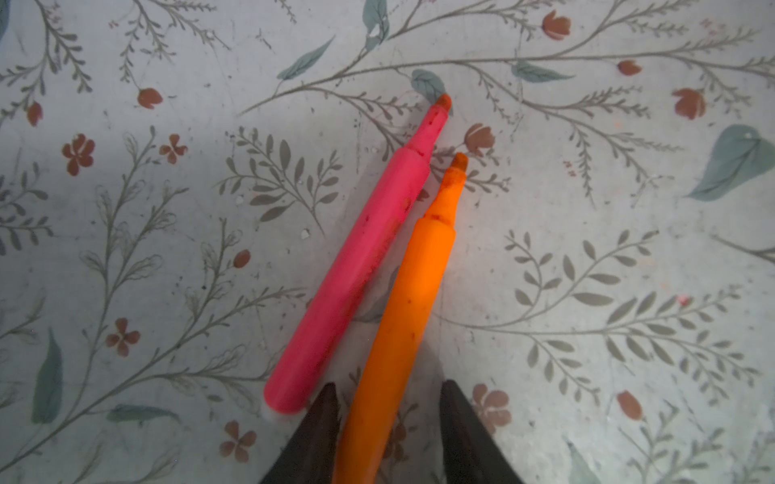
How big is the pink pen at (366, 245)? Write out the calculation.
Physical size ≈ 12.3 cm
Endpoints: (276, 411), (448, 96)
Size in pixels = sqrt((448 - 276)^2 + (411 - 96)^2) = 359 px
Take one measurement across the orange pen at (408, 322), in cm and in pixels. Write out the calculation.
Physical size ≈ 1.4 cm
Endpoints: (384, 314), (425, 328)
Size in pixels = sqrt((425 - 384)^2 + (328 - 314)^2) = 43 px
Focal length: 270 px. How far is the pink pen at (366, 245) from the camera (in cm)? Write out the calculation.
Depth = focal length * physical size / size in pixels = 270 * 12.3 / 359 = 9.3 cm
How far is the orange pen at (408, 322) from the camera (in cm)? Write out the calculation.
Depth = focal length * physical size / size in pixels = 270 * 1.4 / 43 = 8.8 cm
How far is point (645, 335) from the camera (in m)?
0.095
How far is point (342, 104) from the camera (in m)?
0.113
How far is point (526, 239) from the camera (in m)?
0.101
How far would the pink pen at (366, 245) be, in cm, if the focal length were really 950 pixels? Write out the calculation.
Depth = focal length * physical size / size in pixels = 950 * 12.3 / 359 = 32.5 cm
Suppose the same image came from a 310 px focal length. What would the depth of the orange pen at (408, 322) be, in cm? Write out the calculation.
Depth = focal length * physical size / size in pixels = 310 * 1.4 / 43 = 10.1 cm
